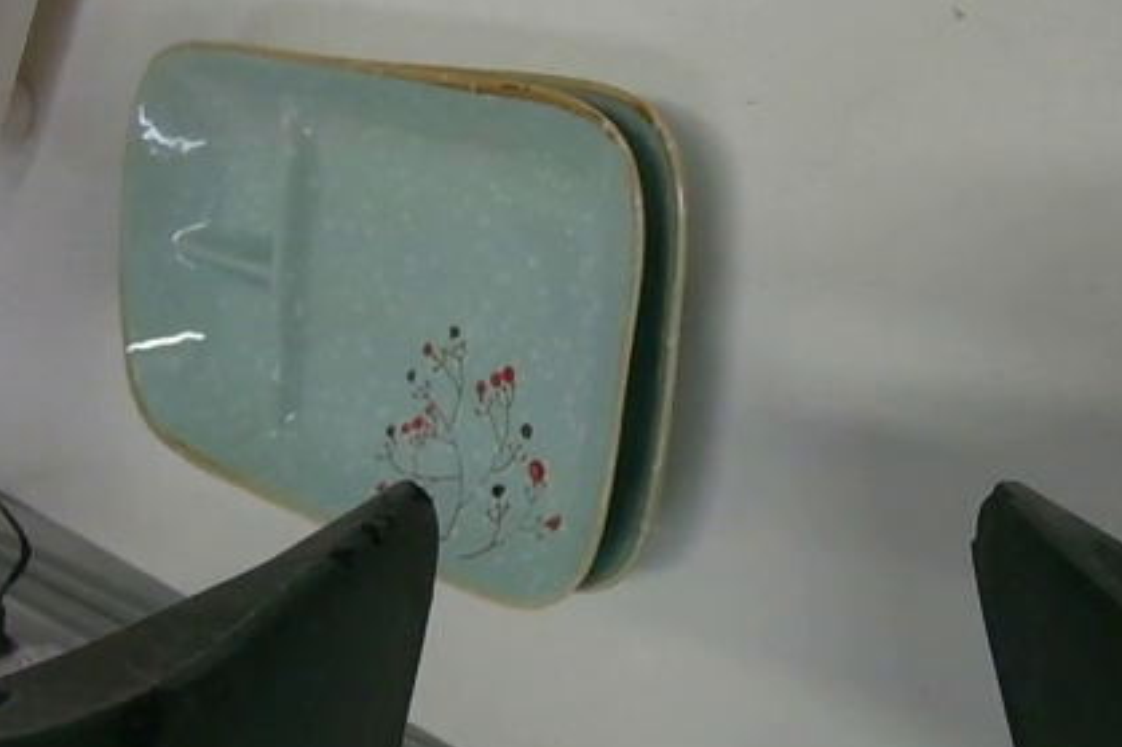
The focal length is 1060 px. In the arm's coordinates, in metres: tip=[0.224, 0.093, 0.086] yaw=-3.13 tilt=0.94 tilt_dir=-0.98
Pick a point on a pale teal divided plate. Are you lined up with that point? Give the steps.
Pale teal divided plate: pixel (378, 263)
Spot straight below the gripper: (983, 412)
Gap right in the picture ≈ -0.175 m
Gap up in the picture ≈ 0.031 m
Picture right, in the arm's axes = (cos(yaw), sin(yaw)) = (cos(-3.13), sin(-3.13)) = (-1.000, -0.012)
Picture up, in the arm's axes = (-sin(yaw), cos(yaw)) = (0.012, -1.000)
Move = gap right × picture right + gap up × picture up = -0.175 × (-1.000, -0.012) + 0.031 × (0.012, -1.000) = (0.175, -0.029) m
Goal = tip + move = (0.224, 0.093) + (0.175, -0.029) = (0.399, 0.064) m
Distance to move = √(0.175² + (-0.029)²) = 0.177 m
Lined up (within 0.02 m)? 0.177 ≥ 0.02, so no
